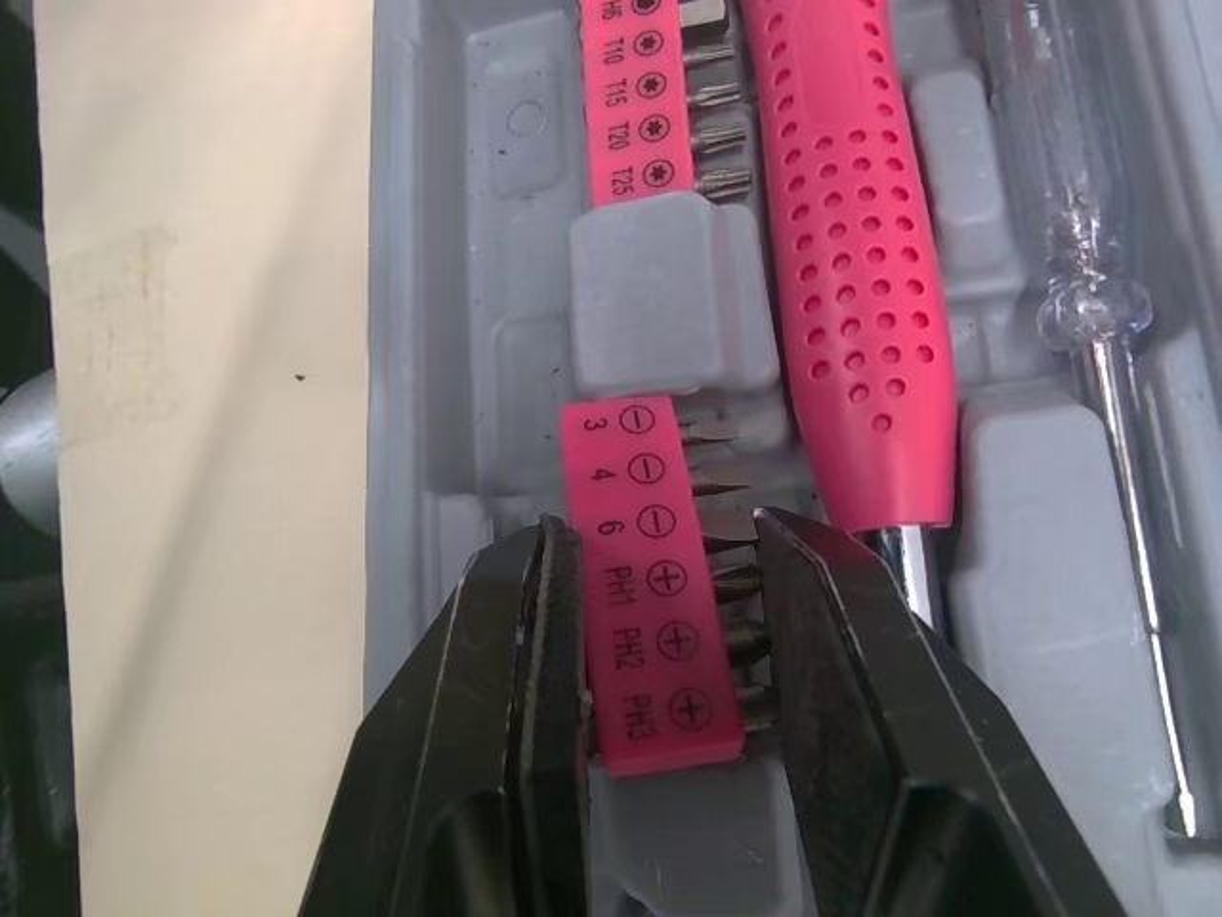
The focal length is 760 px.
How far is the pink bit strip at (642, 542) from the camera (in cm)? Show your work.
True size ≈ 4.6 cm
Opposite edges: (620, 398), (677, 768)
Apparent size = √((677 - 620)² + (768 - 398)²) = 374 px
Distance = focal length · true size / apparent size = 760 · 4.6 / 374 = 9.3 cm
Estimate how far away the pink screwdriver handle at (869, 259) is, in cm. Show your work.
True size ≈ 2.1 cm
Opposite edges: (775, 271), (936, 252)
Apparent size = √((936 - 775)² + (271 - 252)²) = 162 px
Distance = focal length · true size / apparent size = 760 · 2.1 / 162 = 9.9 cm
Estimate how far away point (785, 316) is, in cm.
10.5
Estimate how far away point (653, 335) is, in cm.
10.4
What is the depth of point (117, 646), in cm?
13.7
